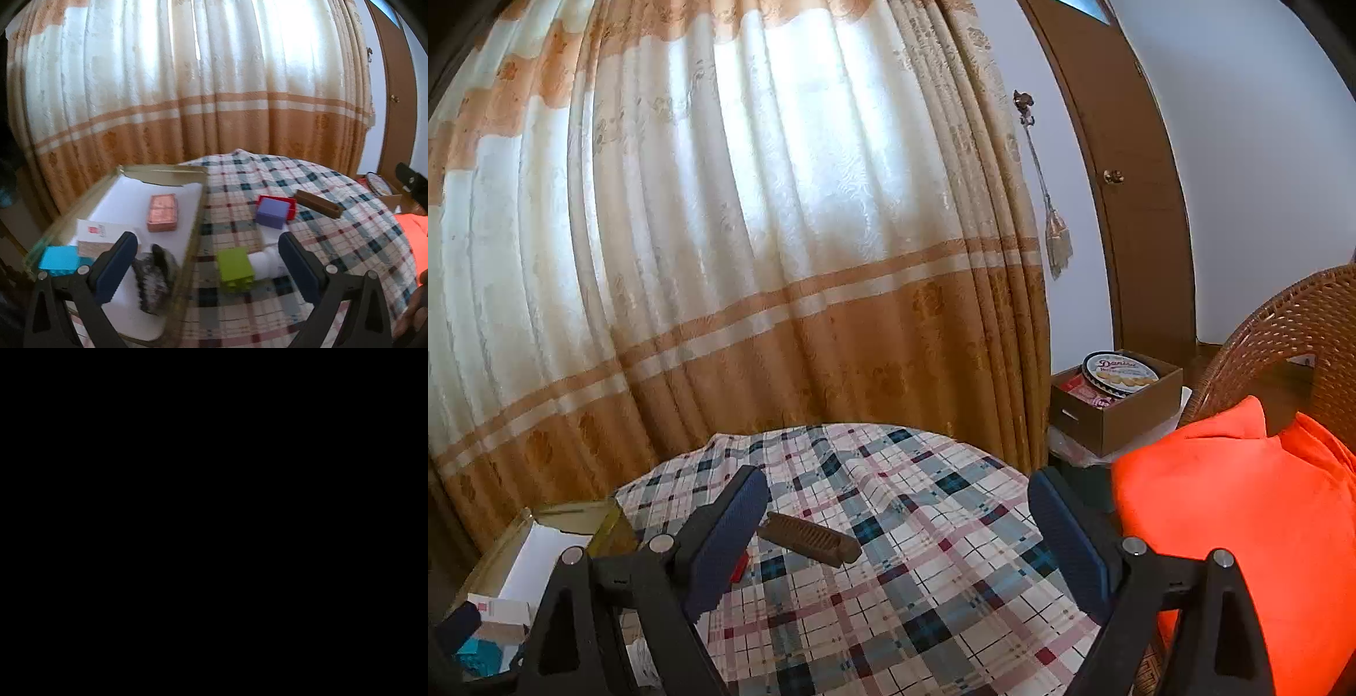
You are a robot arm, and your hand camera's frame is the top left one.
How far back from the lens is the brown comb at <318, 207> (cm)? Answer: 24.6 cm or so.
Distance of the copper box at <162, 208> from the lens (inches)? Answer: The copper box at <162, 208> sits about 9.6 in away.
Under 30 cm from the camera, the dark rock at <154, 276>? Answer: yes
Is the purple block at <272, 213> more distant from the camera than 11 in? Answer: no
